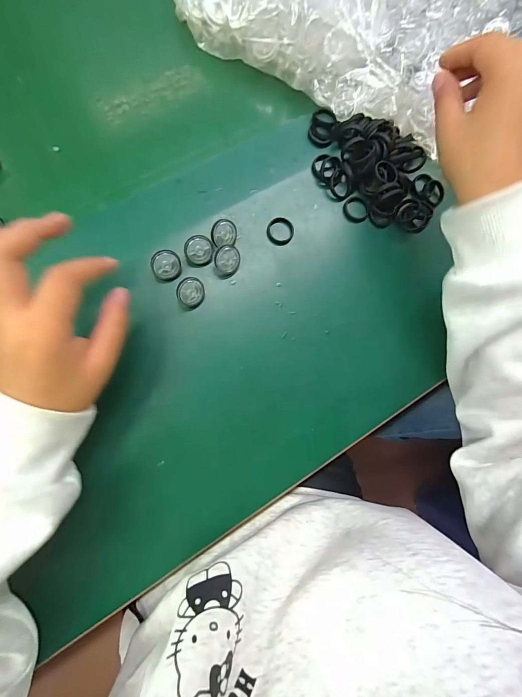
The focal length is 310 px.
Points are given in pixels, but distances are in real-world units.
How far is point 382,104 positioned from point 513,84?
117 mm

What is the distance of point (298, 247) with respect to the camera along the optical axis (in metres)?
0.296

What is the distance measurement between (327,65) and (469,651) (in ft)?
1.452

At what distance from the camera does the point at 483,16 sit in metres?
0.319

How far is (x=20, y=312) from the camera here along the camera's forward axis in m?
0.170

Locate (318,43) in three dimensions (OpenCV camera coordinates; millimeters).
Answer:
(52, -272, 275)

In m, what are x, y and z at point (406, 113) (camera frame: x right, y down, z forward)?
(0.139, -0.226, 0.295)

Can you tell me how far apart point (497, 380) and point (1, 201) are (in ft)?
1.493

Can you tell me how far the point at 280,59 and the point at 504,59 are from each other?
195 mm

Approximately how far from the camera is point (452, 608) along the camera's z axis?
185mm

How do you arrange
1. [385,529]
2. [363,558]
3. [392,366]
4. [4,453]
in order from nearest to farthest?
[4,453] < [363,558] < [385,529] < [392,366]

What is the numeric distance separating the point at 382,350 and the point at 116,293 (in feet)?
0.783

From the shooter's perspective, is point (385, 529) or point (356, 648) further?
point (385, 529)

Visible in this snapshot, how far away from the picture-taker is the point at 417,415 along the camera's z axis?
0.559 metres

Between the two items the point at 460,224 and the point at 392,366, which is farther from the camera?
the point at 392,366

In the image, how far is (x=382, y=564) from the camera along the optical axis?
0.223m

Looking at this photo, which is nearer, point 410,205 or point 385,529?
point 385,529

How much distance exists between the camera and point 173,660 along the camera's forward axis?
0.580 feet

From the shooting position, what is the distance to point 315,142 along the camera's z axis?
30.5 centimetres

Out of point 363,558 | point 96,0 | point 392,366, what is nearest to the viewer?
point 363,558

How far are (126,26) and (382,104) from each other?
0.515 m

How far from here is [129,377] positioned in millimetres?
264

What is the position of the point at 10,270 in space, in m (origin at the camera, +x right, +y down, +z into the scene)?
(-0.143, -0.045, 0.175)
